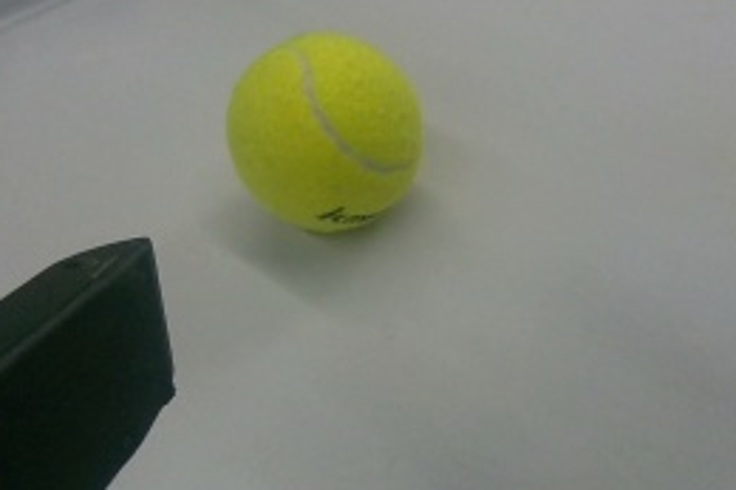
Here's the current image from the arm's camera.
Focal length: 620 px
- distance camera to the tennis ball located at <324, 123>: 18.4 cm
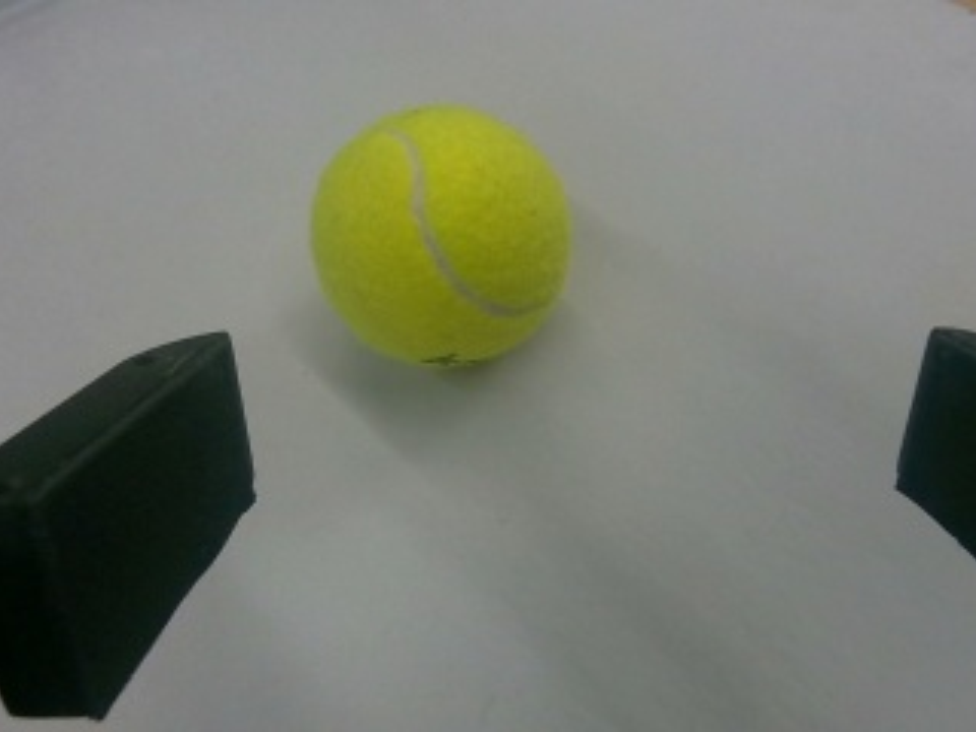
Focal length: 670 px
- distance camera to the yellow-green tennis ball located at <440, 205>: 14.5 cm
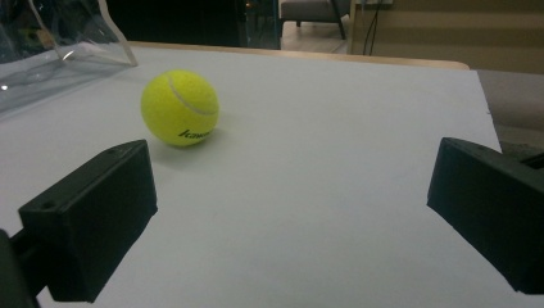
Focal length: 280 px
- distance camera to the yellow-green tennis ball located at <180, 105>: 22.0 cm
